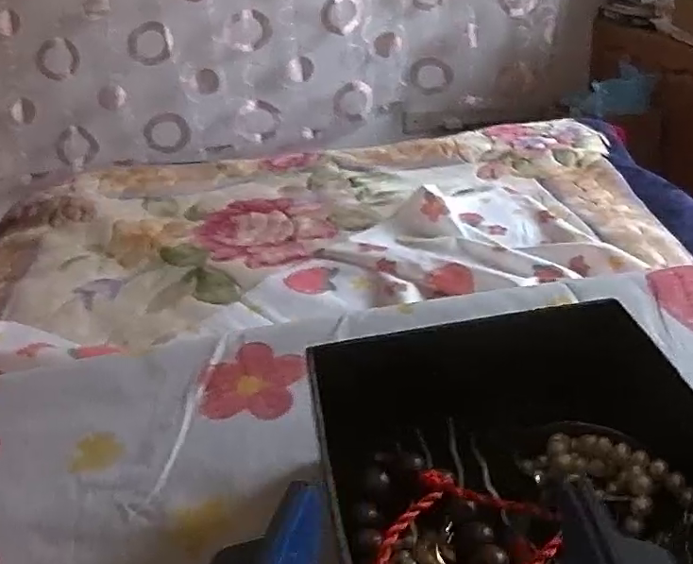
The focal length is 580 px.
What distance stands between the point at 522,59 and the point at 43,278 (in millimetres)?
1746

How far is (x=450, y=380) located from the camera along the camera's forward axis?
221 millimetres

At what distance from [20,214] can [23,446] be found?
1.046 metres

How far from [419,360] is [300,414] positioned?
75mm

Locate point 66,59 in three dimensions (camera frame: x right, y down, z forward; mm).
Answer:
(-958, -757, 1692)

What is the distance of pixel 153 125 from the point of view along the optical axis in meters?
1.881

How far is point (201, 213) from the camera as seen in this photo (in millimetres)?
1102

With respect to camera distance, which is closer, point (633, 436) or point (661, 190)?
point (633, 436)

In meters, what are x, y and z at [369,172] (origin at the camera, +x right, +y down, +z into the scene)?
(0.044, -0.229, 1.200)

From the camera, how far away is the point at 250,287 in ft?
2.809

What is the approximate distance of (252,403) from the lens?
27.1cm

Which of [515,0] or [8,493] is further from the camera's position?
[515,0]

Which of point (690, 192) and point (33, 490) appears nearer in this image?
point (33, 490)

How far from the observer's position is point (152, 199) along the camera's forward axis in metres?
1.152

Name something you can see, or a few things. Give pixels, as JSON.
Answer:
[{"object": "red cord bracelet", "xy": [431, 536]}]

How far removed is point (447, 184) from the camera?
113.8 cm

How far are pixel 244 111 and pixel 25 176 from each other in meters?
0.829

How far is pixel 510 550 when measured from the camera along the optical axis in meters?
0.166
